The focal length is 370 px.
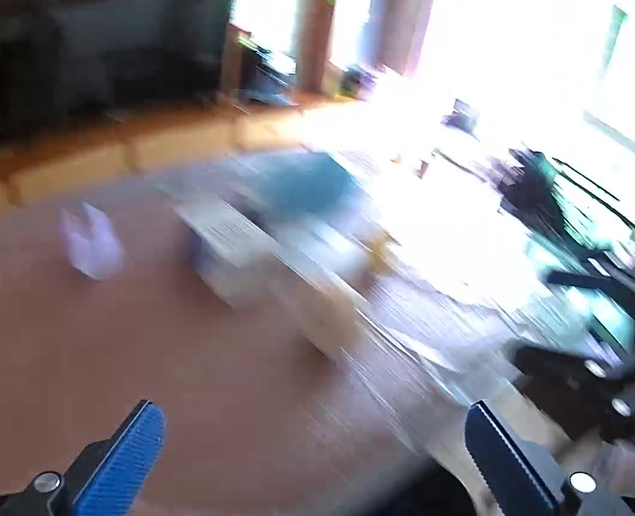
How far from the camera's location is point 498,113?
2.362 m

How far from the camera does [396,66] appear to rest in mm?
2467

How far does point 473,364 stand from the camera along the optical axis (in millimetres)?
249

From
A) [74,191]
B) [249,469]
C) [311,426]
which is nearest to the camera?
[249,469]

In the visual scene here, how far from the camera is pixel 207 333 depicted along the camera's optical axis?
23.3 cm

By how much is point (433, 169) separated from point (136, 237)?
108.44 inches

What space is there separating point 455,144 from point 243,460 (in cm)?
313.5

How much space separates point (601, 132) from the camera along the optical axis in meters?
1.633

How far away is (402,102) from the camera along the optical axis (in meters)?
2.495

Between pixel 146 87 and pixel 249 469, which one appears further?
pixel 146 87

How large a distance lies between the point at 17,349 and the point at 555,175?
2.342 metres

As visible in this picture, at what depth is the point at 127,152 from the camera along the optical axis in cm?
146.6

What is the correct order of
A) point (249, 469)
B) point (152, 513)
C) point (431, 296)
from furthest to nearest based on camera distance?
1. point (431, 296)
2. point (249, 469)
3. point (152, 513)

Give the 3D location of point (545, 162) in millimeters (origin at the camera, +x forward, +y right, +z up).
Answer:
(1755, 1294, 589)

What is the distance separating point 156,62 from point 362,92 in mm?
1430

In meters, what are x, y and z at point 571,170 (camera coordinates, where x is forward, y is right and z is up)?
(1.785, 1.522, 0.586)

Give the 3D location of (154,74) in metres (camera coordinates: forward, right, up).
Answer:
(1.545, -0.795, 0.946)

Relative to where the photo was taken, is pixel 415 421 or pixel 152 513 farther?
pixel 415 421

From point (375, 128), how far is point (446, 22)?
40.98 inches

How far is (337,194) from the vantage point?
1.116 feet

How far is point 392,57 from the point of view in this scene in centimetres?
246.7

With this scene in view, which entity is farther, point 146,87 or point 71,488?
point 146,87

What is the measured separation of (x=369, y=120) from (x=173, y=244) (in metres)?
2.361
